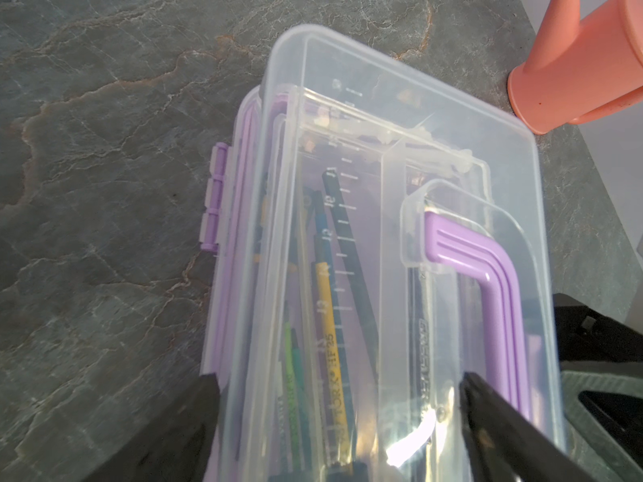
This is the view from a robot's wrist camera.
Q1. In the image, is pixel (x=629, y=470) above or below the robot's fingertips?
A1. Below

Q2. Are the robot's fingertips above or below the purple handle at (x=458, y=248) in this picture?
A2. Below

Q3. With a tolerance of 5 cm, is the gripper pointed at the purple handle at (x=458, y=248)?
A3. Nope

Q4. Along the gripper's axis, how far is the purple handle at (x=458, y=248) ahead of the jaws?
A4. Roughly 3 cm

